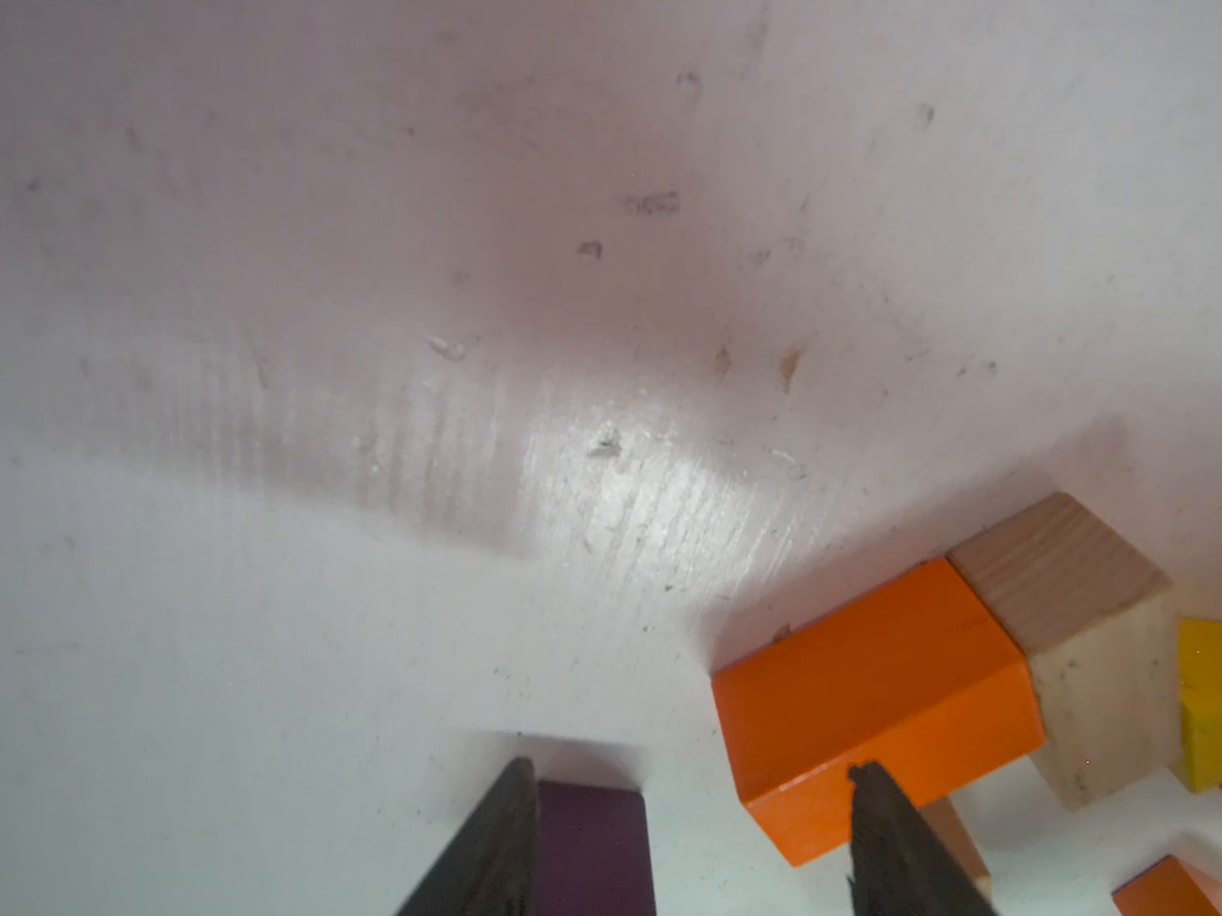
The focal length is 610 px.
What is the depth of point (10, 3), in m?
0.07
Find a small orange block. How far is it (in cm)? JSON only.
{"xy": [899, 685], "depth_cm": 11.9}
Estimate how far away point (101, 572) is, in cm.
10.3
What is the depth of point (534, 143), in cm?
8.5
